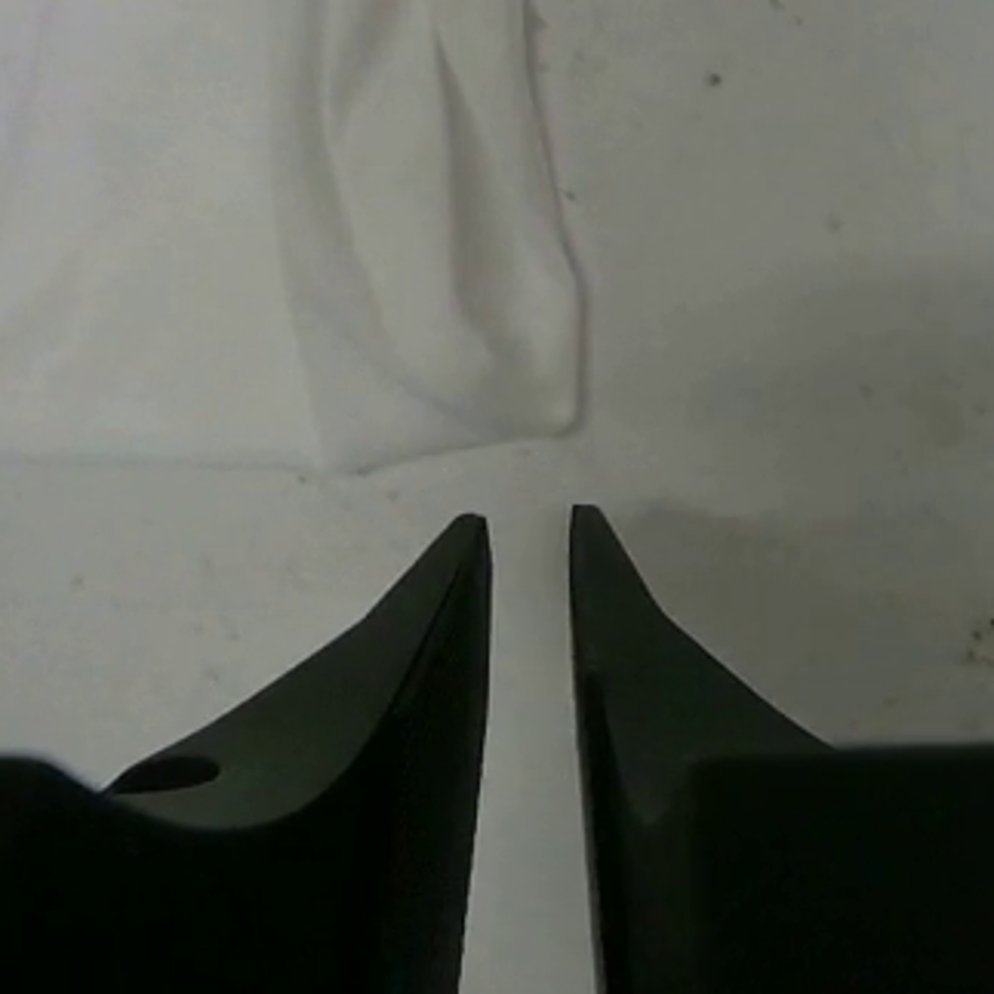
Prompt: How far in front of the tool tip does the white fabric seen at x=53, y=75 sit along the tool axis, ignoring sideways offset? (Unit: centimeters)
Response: Around 9.5 cm

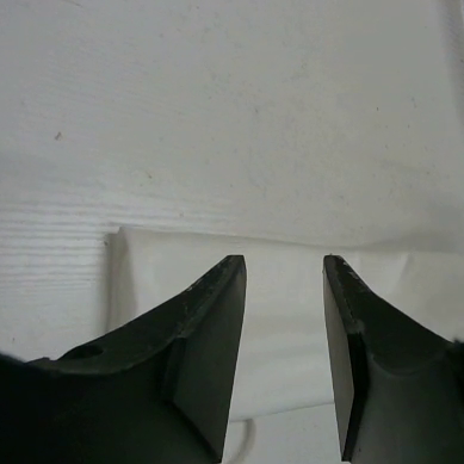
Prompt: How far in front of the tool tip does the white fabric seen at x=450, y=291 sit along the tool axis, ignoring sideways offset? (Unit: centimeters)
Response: Around 15.8 cm

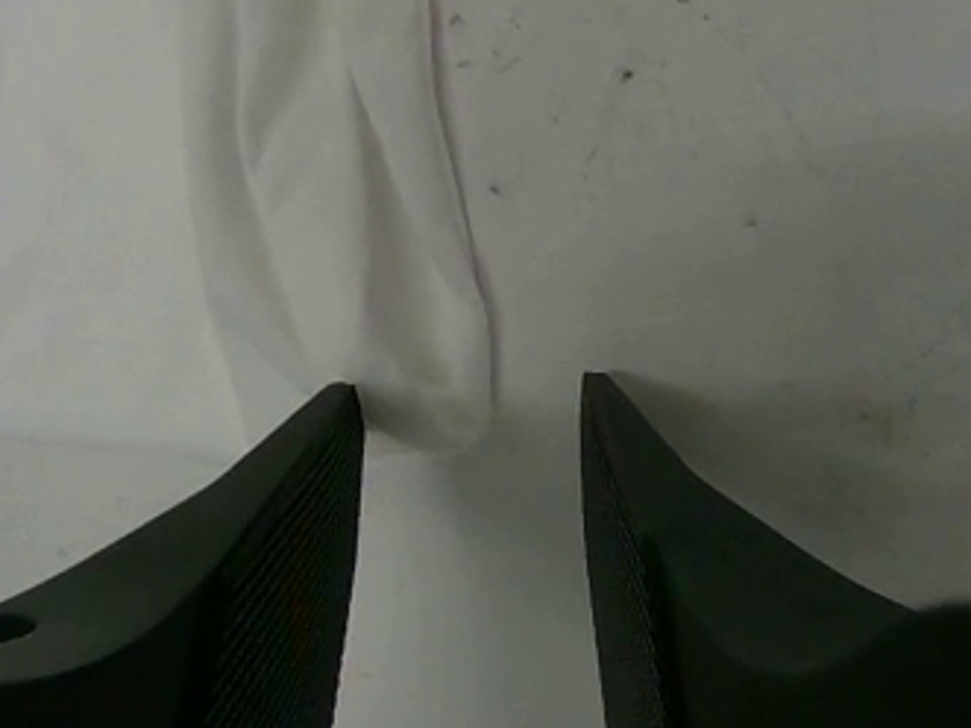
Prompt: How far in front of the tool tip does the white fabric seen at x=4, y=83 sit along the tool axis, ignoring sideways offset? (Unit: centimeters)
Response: Around 8.4 cm

